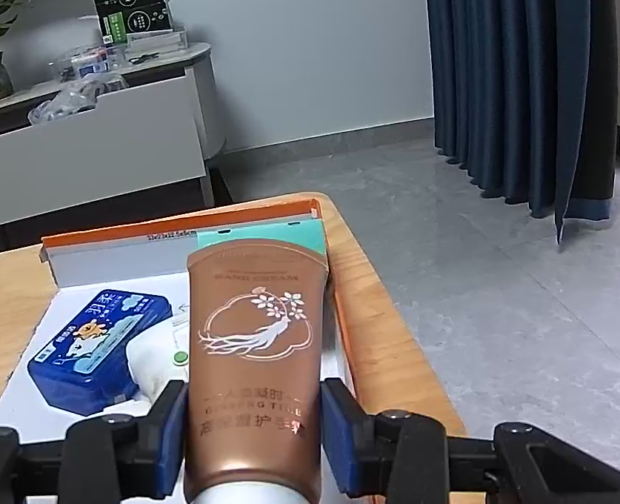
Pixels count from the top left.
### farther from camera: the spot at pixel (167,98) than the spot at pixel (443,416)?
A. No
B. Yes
B

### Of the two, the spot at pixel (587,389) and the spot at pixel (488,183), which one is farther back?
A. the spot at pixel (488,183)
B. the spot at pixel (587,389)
A

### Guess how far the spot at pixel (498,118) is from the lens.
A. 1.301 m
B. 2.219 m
A

